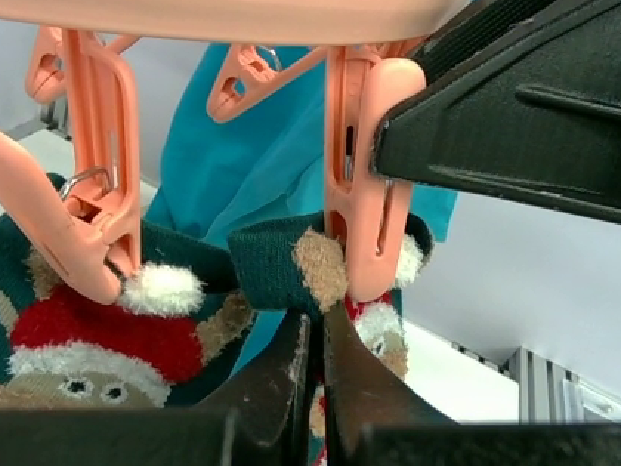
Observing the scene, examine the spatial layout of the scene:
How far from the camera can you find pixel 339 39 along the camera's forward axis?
118 mm

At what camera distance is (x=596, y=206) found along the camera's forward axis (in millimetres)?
135

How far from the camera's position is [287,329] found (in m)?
0.12

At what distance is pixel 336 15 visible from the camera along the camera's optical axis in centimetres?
11.3

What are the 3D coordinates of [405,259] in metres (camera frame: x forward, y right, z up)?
(0.148, 0.024, -0.007)

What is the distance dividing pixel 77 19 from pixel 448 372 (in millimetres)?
672

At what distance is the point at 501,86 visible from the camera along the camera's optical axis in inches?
4.87

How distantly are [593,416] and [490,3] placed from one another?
2.393 feet

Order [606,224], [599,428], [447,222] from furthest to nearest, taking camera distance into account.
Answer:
[606,224]
[447,222]
[599,428]

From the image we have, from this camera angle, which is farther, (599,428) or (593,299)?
(593,299)

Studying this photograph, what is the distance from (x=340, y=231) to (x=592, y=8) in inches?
2.89

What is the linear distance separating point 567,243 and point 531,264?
0.165 ft

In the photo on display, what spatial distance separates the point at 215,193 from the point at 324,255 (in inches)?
19.92

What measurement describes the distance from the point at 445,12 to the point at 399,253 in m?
0.06

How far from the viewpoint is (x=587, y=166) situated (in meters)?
0.14

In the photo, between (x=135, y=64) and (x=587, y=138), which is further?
(x=135, y=64)

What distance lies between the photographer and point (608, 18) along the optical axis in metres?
0.12

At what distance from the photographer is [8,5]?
0.09 meters

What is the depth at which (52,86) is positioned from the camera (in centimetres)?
20.5

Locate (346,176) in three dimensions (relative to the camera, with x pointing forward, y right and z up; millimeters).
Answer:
(133, 8, 13)

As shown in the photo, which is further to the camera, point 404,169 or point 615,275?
point 615,275

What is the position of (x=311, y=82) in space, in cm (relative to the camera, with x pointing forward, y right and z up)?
(55.5, 0.1, 14.4)

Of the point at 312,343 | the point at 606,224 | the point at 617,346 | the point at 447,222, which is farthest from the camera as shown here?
the point at 617,346
